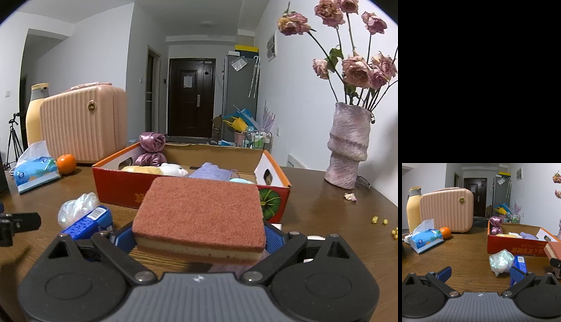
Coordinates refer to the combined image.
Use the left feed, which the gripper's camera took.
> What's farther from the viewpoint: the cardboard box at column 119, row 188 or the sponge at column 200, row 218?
The cardboard box, by depth.
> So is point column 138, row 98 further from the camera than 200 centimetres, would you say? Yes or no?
yes
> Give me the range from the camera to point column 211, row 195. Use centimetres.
Roughly 14 centimetres from the viewpoint.
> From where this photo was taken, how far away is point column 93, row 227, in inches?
Somewhere near 7 inches.
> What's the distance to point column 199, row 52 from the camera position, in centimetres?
Maybe 377 centimetres.
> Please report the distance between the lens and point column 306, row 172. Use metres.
0.52 metres from the camera.
